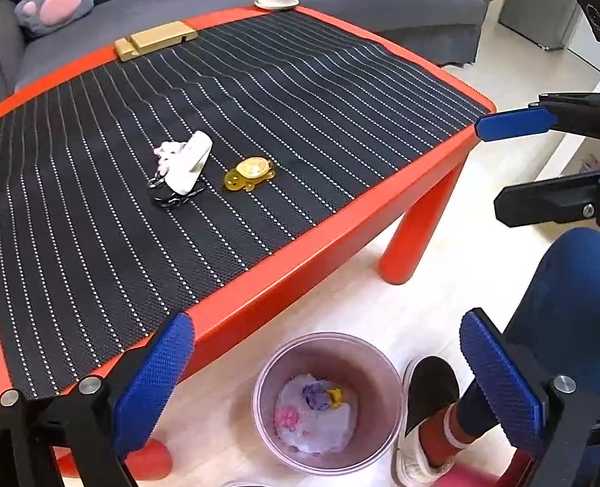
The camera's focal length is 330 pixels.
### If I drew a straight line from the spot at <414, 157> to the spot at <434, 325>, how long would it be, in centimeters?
52.2 centimetres

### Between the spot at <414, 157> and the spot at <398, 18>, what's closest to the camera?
The spot at <414, 157>

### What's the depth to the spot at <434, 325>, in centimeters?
70.0 centimetres

